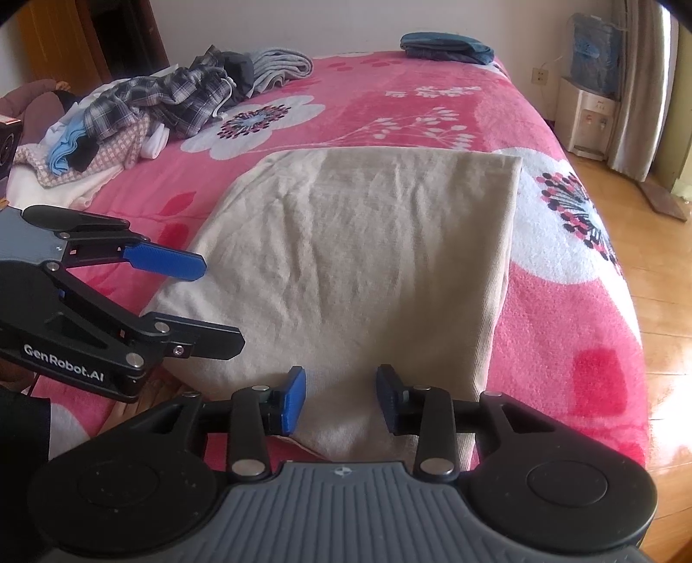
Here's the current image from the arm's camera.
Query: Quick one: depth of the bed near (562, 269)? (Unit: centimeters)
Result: 19.8 centimeters
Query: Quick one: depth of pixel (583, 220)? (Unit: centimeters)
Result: 22.8 centimeters
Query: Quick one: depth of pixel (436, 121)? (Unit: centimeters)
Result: 36.1 centimeters
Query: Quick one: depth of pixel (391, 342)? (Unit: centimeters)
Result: 16.3 centimeters
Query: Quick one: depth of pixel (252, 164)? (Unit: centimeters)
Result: 37.0 centimeters
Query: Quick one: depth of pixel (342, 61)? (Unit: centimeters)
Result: 70.4 centimeters
